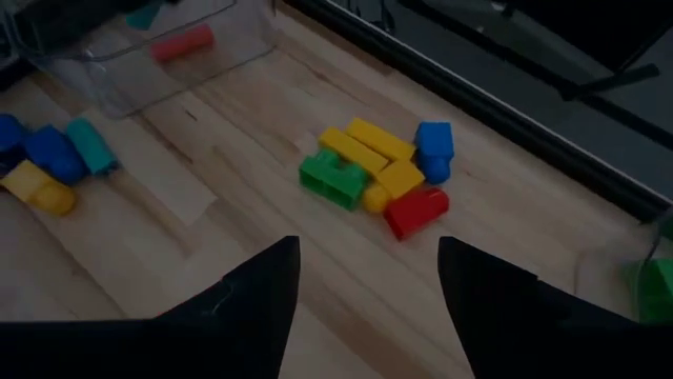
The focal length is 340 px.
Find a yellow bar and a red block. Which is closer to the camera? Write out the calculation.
Yellow bar: at (395, 148), depth ~ 35.8 cm
Red block: at (422, 205), depth ~ 31.9 cm
Comparison: 31.9 < 35.8
Closer: red block
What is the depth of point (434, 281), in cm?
32.3
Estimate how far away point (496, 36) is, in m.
1.564
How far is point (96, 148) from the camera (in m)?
0.362
